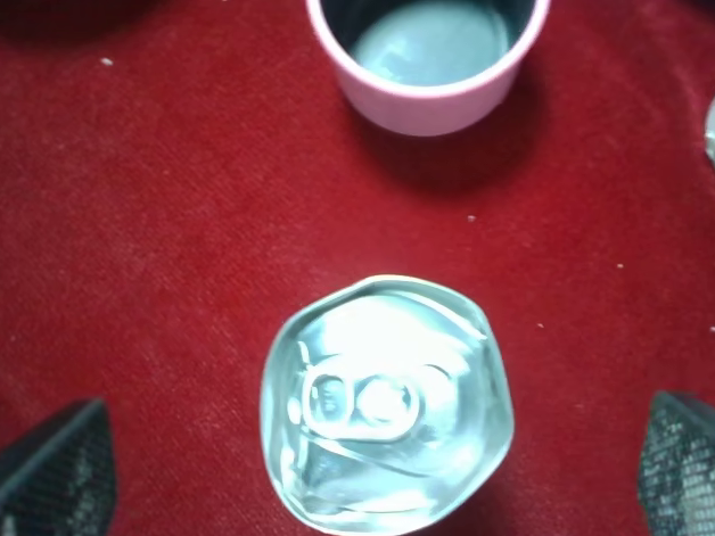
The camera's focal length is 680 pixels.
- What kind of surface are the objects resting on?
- A red, fabric-like surface
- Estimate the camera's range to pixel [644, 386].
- 280 millimeters.
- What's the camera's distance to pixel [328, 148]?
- 299 millimeters.
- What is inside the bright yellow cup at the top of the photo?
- The cup is pink, not yellow, and it looks empty.
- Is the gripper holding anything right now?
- No, the gripper's fingers are open and not holding anything.
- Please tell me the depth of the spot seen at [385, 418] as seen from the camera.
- 140 millimeters.
